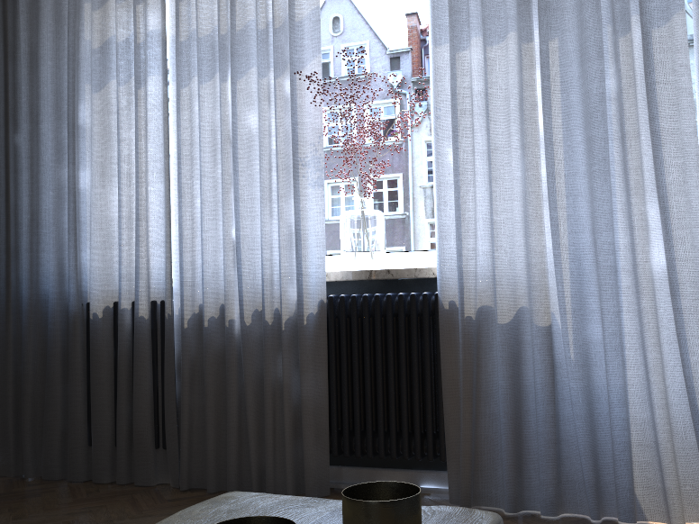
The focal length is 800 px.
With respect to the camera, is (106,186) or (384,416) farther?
(106,186)

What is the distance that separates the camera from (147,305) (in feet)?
10.7

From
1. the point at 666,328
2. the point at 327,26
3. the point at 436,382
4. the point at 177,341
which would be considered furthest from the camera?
the point at 327,26

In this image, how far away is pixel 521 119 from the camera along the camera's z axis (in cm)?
269

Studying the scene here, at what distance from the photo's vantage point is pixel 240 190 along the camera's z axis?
3073 mm

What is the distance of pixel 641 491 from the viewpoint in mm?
2483

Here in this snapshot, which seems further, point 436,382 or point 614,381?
point 436,382

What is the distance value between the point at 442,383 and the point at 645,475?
2.39 ft

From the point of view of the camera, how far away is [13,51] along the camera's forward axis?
3616 millimetres

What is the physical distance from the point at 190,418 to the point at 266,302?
1.86 feet

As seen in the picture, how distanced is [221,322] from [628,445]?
1.56 meters

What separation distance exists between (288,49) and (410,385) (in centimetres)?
135

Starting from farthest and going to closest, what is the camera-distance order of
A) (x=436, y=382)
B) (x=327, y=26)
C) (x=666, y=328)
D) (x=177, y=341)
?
(x=327, y=26) → (x=177, y=341) → (x=436, y=382) → (x=666, y=328)

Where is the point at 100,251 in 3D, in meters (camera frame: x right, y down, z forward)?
(-1.03, -0.04, 3.37)

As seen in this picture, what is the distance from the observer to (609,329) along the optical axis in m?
2.51

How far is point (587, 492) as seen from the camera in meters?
2.53

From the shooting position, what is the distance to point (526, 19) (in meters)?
2.66

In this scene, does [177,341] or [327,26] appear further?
[327,26]

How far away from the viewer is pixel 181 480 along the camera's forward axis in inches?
124

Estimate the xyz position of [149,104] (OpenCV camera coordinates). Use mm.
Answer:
(-824, -649, 3335)

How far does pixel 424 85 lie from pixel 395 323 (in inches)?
39.7

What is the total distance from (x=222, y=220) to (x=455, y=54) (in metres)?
1.08

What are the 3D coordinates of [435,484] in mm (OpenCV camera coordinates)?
(319, 826, 2958)
